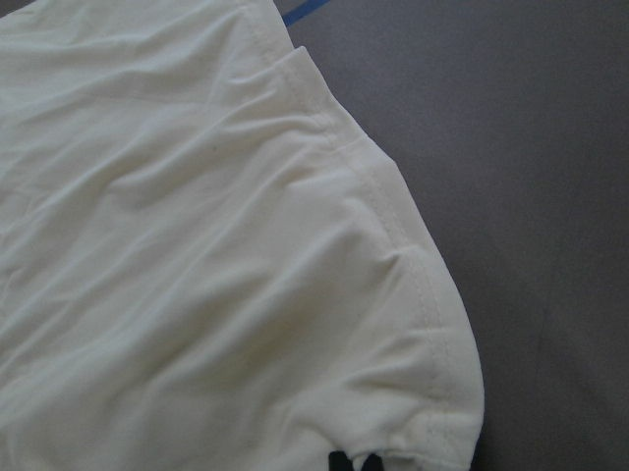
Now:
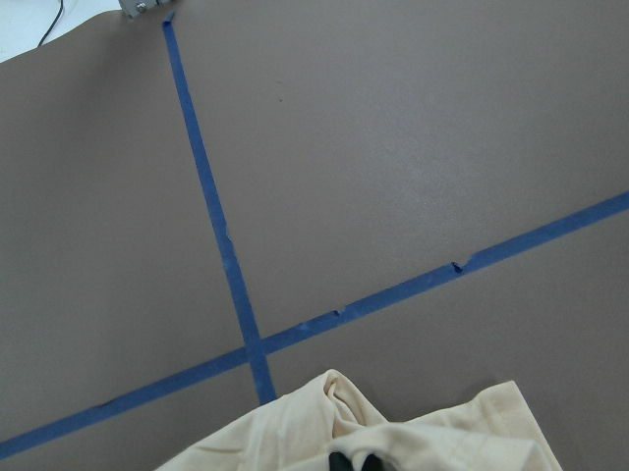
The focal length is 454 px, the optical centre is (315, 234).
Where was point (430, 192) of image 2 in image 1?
out of view
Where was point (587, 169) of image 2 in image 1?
out of view
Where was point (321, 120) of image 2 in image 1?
out of view
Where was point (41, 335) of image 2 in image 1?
out of view
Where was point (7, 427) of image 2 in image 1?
out of view
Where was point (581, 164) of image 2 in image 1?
out of view
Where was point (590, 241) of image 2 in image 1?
out of view
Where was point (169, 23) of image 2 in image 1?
out of view
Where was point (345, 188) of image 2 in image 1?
out of view
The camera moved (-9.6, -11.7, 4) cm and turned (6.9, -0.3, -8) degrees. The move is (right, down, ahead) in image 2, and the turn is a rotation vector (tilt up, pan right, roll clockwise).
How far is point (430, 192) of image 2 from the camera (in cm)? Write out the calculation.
In image 1: out of view, so can't triangulate
Depth by eye ≈ 29.1 cm
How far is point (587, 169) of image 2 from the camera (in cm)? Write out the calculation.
In image 1: out of view, so can't triangulate
Depth by eye ≈ 27.6 cm
